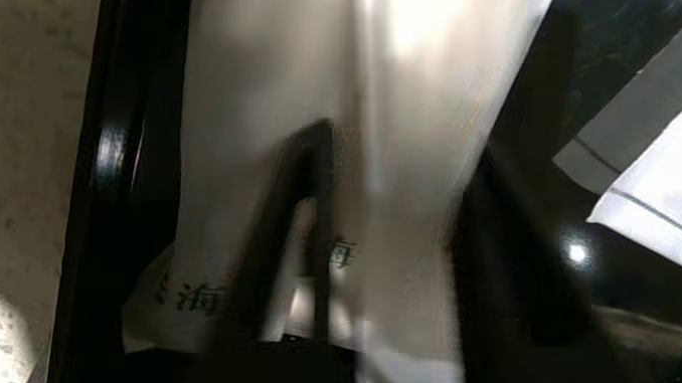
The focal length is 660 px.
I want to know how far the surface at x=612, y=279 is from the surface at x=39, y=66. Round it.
15 cm.

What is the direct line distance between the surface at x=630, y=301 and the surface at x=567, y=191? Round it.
4 cm.

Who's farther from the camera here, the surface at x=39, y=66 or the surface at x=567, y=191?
The surface at x=567, y=191.

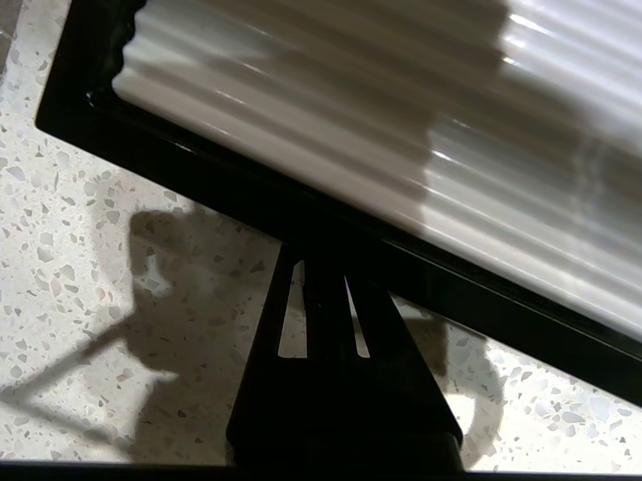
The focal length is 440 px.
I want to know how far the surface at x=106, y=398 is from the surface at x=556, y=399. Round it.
15 cm.

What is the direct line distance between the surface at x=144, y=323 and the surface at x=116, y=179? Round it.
5 cm.

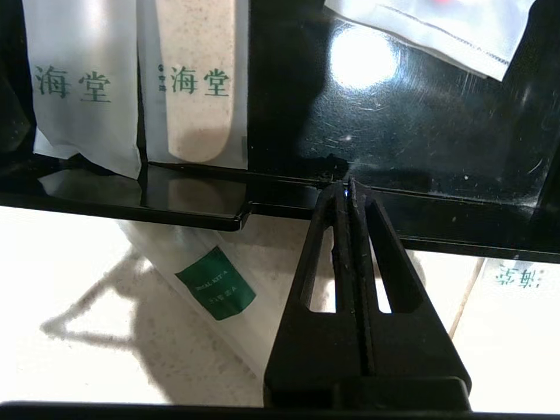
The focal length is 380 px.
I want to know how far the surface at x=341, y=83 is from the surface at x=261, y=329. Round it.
11 cm.

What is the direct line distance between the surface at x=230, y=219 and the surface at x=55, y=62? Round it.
8 cm.

